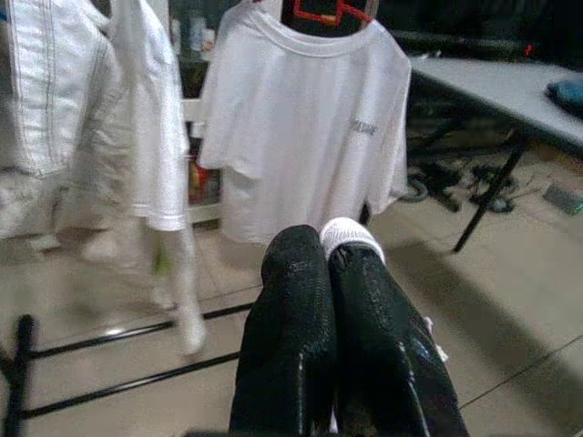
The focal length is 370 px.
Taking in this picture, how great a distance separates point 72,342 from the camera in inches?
34.51

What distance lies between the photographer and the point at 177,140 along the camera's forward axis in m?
0.438

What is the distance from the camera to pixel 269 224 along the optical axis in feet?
2.622

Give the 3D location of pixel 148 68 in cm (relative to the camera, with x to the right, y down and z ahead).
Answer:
(-16.6, -17.3, 42.2)

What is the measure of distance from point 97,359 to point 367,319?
0.966 m

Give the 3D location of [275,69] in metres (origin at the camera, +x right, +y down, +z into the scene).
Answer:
(-0.031, -0.256, 0.631)

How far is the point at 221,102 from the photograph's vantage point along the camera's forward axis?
25.88 inches

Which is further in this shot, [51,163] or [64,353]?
[64,353]

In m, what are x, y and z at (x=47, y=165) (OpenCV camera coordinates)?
(-0.269, -0.061, 0.406)

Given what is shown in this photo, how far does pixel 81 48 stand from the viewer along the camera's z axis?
0.384 meters

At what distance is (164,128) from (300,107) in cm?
28.4

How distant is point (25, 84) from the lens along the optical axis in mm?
367

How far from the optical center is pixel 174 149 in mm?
441

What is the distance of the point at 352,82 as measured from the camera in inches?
23.66

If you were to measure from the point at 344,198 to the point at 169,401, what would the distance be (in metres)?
0.580

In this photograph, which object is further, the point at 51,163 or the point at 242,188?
the point at 242,188

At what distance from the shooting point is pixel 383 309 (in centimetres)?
6.4

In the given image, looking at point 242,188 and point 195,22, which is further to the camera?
point 195,22

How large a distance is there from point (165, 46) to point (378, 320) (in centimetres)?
42.6

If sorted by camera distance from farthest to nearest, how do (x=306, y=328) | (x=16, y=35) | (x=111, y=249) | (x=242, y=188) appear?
(x=242, y=188), (x=111, y=249), (x=16, y=35), (x=306, y=328)

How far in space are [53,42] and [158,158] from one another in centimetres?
15.1

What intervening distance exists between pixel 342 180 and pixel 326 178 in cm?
3.0

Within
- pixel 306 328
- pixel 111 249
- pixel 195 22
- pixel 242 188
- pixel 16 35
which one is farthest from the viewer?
pixel 195 22
